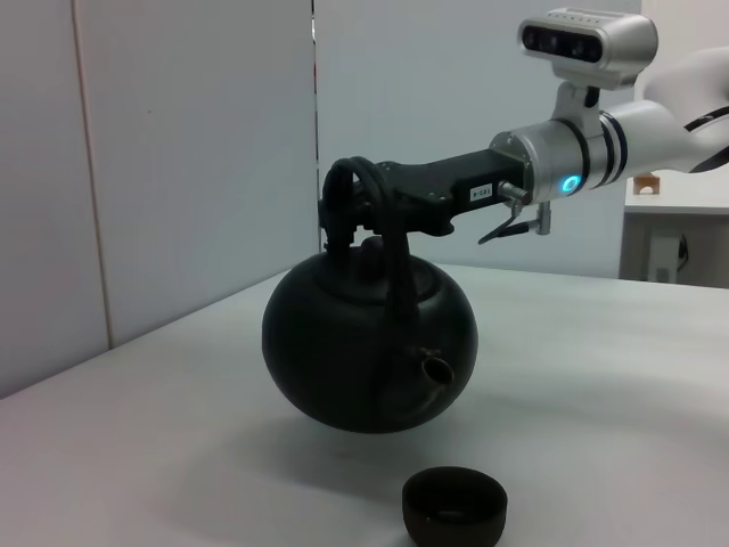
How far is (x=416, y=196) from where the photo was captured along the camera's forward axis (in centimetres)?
40.7

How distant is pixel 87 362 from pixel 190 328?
0.366 feet

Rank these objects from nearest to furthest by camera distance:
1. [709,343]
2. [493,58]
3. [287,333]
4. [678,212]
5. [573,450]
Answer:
1. [287,333]
2. [573,450]
3. [709,343]
4. [493,58]
5. [678,212]

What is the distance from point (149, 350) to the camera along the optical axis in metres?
0.63

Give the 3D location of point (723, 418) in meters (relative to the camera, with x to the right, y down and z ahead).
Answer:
(0.250, 0.097, 0.477)

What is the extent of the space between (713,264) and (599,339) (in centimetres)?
125.2

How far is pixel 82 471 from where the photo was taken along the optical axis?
0.43m

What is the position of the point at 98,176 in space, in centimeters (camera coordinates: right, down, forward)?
(-22.2, -8.7, 60.2)

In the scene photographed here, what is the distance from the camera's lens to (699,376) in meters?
0.55

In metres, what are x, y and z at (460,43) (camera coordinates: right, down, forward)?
(0.124, -0.280, 0.838)

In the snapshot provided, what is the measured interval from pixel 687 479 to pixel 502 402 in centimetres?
13.5

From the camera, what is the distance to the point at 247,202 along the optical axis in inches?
31.71

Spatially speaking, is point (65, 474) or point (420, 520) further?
point (65, 474)

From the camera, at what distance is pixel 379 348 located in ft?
1.19

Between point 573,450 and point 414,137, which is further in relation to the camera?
point 414,137

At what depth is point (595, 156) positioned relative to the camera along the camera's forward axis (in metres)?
0.45

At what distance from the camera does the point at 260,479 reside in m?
0.41

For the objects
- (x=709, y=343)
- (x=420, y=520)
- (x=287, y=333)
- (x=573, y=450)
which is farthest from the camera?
(x=709, y=343)

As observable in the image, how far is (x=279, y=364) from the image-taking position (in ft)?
1.27

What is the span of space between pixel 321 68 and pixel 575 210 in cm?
37.4

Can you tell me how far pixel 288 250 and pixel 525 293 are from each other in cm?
30.6

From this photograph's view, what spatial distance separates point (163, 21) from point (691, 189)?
1495mm

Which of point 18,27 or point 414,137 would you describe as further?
point 414,137
